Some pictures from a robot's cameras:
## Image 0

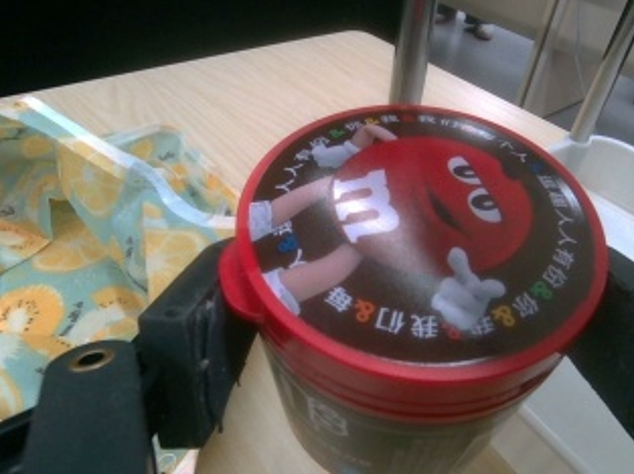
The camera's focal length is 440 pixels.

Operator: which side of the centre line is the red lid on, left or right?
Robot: right
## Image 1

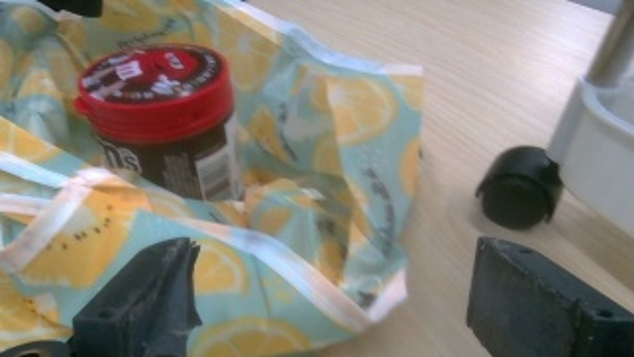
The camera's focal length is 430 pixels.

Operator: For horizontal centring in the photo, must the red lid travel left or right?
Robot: right
